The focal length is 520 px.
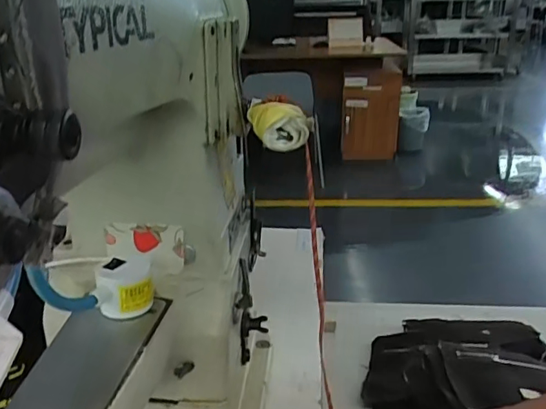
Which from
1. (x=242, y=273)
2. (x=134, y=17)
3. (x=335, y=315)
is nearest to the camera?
(x=134, y=17)

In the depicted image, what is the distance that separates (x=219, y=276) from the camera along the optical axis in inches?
15.57

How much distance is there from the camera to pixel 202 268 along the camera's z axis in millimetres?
396

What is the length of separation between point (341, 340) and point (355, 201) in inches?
80.64

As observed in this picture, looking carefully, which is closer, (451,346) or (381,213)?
(451,346)

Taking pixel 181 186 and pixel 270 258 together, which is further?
pixel 270 258

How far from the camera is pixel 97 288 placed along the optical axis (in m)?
0.340

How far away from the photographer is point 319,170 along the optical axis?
114.63 inches

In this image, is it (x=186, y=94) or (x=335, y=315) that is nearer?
(x=186, y=94)

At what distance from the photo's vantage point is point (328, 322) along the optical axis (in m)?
0.967

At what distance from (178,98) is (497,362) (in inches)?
23.79

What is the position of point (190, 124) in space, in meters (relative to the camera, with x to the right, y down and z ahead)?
(-0.055, -0.053, 0.346)

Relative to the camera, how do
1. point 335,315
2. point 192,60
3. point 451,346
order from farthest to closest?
point 335,315 > point 451,346 > point 192,60

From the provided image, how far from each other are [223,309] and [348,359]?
540 mm

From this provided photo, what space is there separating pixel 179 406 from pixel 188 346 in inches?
2.54

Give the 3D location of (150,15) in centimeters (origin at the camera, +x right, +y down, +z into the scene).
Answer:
(-6.6, -10.1, 27.8)

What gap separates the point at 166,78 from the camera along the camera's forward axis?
0.306m

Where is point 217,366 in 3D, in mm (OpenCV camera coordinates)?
(-43, 123, 395)

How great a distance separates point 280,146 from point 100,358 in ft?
0.588

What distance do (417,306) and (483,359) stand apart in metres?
0.288

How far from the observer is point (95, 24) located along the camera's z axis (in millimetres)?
218

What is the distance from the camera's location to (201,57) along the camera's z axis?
0.332 meters

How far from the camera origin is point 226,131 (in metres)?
0.396
